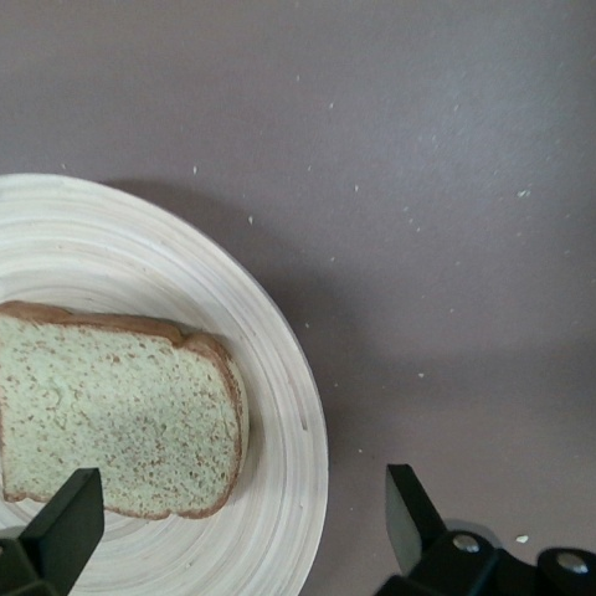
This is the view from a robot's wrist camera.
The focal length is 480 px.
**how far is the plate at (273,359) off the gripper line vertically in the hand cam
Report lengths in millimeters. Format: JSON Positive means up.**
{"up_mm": 22}

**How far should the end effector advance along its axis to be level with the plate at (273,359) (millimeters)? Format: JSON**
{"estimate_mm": 75}

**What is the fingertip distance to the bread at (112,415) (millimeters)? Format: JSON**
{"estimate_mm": 118}

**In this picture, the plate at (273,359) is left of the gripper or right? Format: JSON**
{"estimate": "right"}

